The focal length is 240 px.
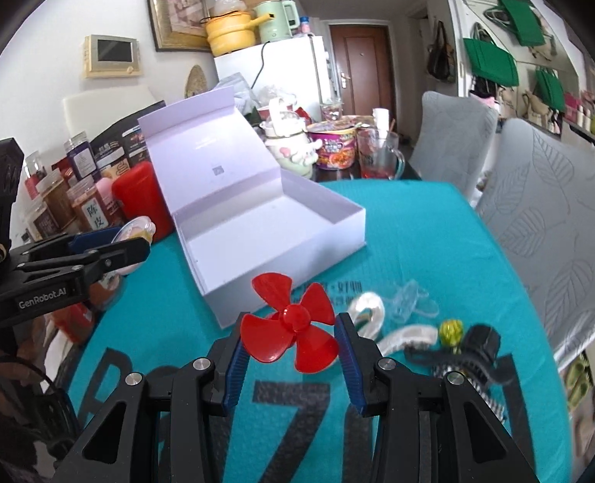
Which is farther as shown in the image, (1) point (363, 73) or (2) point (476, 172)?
(1) point (363, 73)

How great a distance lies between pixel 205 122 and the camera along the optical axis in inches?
17.61

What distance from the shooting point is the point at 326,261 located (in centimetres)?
29.3

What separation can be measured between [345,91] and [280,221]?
3.790m

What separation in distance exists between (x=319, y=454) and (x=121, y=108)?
847 millimetres

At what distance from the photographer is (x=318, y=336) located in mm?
101

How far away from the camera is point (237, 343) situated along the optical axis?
0.085 m

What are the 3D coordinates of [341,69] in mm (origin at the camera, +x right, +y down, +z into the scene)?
(700, -2731, 2983)

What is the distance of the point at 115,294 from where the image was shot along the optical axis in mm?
298

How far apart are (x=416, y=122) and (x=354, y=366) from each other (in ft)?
11.570

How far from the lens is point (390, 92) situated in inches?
121.66

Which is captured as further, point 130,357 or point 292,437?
point 130,357

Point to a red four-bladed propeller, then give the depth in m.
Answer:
(290, 328), 0.097 m

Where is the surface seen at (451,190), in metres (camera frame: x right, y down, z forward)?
(0.292, -0.101, 0.375)

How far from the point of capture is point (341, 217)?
1.126ft

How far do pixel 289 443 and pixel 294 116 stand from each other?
20.31 inches

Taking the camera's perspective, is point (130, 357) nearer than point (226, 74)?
Yes

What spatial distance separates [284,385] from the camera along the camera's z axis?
0.614ft
